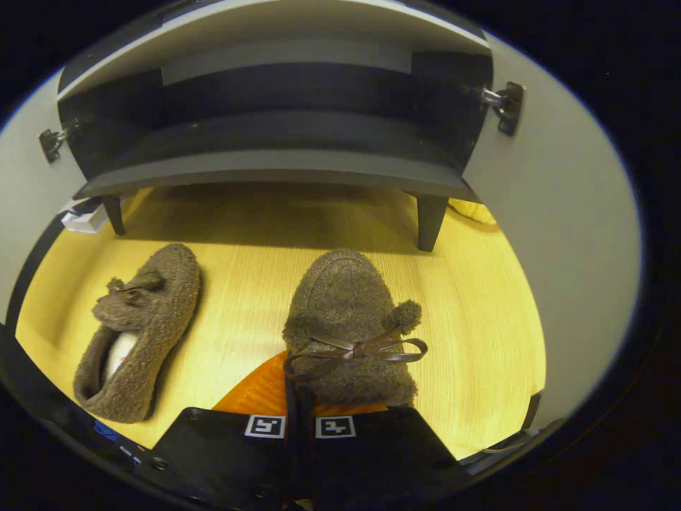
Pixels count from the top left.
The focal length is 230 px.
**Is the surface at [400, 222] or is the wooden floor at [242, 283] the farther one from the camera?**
Farther: the surface at [400, 222]

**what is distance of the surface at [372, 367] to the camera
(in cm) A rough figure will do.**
Around 10 centimetres.

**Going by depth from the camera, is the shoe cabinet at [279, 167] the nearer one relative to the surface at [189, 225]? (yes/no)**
Yes.

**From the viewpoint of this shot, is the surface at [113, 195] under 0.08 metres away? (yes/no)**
No.

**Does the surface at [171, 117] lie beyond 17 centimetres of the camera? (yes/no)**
Yes.

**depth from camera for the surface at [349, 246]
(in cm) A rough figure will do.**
It's roughly 28 centimetres from the lens.

